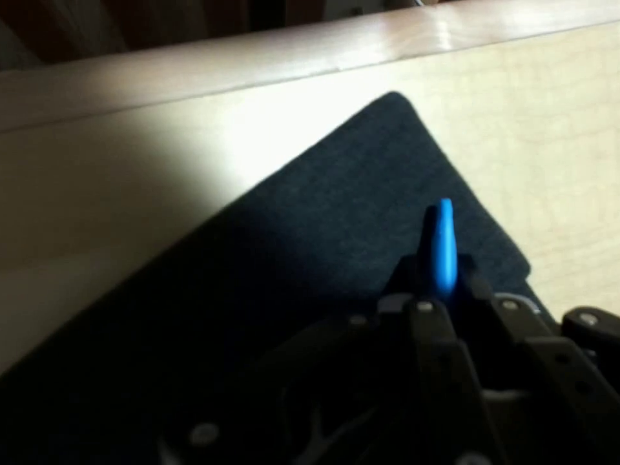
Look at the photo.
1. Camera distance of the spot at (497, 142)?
19.5 centimetres
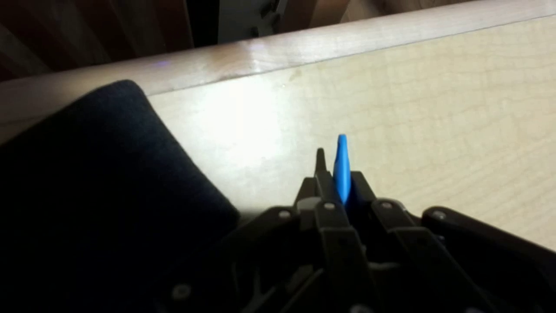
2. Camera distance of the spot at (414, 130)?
20.4 centimetres
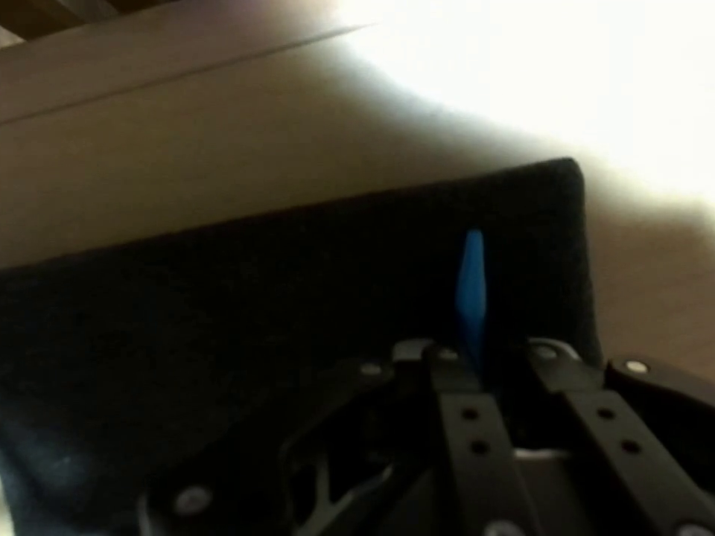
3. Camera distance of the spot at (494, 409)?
9.9 centimetres
